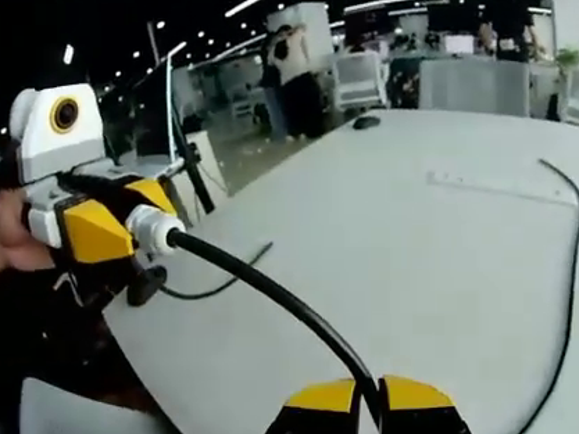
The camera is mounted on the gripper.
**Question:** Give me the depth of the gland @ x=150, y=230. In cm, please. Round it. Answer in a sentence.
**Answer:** The gland @ x=150, y=230 has a depth from the camera of 13 centimetres.

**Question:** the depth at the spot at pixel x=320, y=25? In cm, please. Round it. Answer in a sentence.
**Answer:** Relative to the camera, the spot at pixel x=320, y=25 sits at a depth of 433 centimetres.

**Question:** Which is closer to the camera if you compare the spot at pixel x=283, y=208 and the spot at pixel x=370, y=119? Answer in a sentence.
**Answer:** In the depth comparison of the spot at pixel x=283, y=208 and the spot at pixel x=370, y=119, the closer one is the spot at pixel x=283, y=208.

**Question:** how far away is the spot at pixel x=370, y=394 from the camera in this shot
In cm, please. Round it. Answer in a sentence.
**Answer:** The depth at the spot at pixel x=370, y=394 is 10 centimetres.

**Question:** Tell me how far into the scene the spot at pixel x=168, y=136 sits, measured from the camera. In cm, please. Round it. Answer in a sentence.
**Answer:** The range from the camera to the spot at pixel x=168, y=136 is 60 centimetres.

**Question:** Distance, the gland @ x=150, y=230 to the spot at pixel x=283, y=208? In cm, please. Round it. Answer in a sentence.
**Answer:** Between the gland @ x=150, y=230 and the spot at pixel x=283, y=208, the distance is 48 centimetres.

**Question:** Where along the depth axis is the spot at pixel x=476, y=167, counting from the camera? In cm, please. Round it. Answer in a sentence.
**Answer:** In camera coordinates, the spot at pixel x=476, y=167 has a depth of 53 centimetres.

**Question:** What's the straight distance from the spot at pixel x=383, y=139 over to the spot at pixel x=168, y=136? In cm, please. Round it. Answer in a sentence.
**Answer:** Going straight from the spot at pixel x=383, y=139 to the spot at pixel x=168, y=136 covers 59 centimetres.

